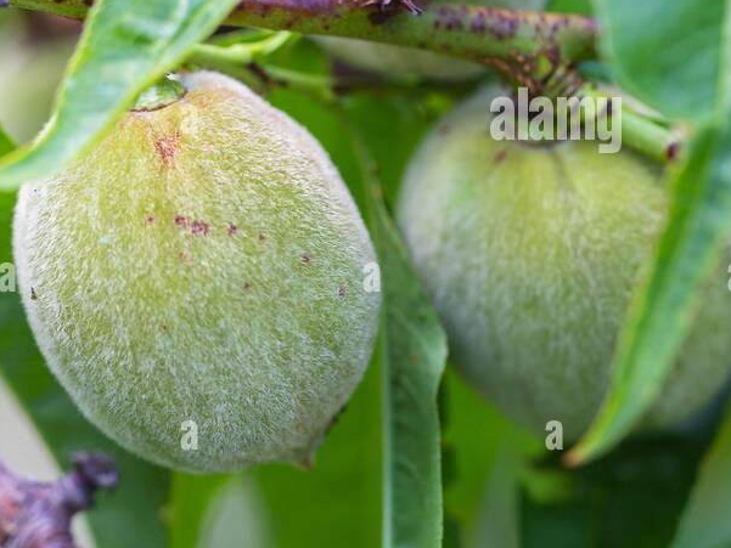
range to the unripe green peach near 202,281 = 23.6 cm
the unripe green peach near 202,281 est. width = 3.8 cm
